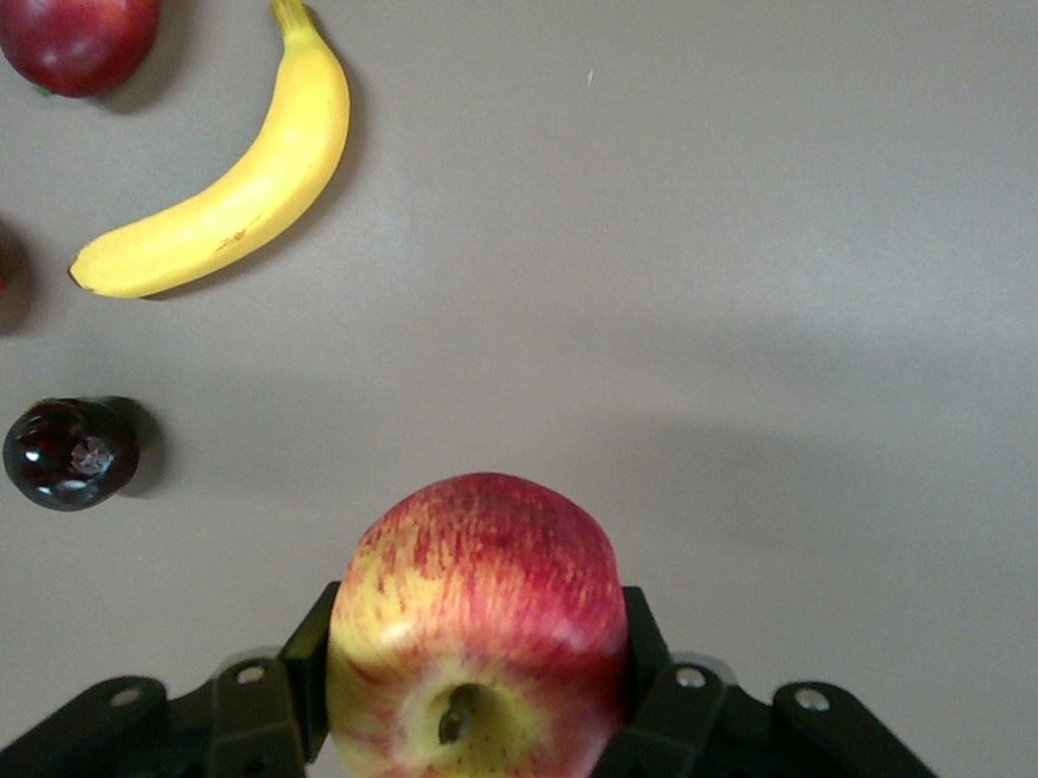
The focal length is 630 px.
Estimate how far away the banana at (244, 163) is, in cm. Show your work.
Real size ≈ 16.2 cm
Edge pixels: (144, 296), (330, 51)
Size in the image = √((330 - 144)² + (296 - 51)²) = 308 px
Depth = focal length · real size / size in the image = 630 · 16.2 / 308 = 33.1 cm
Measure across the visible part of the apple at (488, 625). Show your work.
Real size ≈ 6.1 cm
Edge pixels: (330, 625), (626, 625)
Size in the image = 626 - 330 = 296 px
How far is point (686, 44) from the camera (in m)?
0.330
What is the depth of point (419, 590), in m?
0.119
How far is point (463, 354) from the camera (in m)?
0.362
